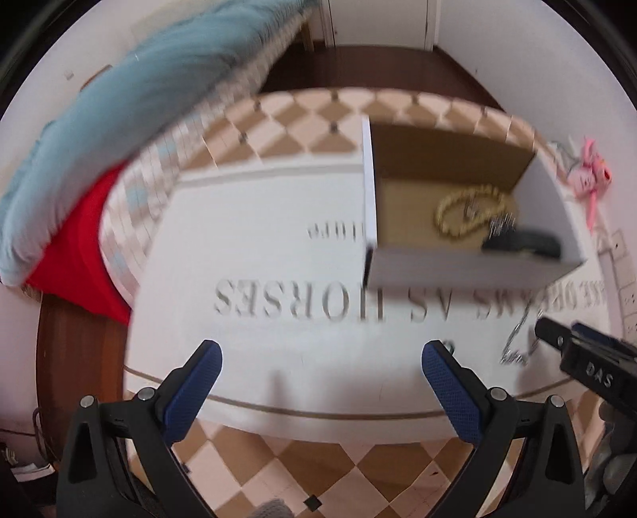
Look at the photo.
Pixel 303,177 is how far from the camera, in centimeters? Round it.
24 centimeters.
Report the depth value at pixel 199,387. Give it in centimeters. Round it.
8 centimeters.
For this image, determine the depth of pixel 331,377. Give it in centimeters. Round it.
17 centimeters.
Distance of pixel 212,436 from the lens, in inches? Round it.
6 inches.
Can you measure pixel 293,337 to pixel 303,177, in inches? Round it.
6 inches.
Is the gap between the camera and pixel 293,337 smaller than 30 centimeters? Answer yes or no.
Yes.
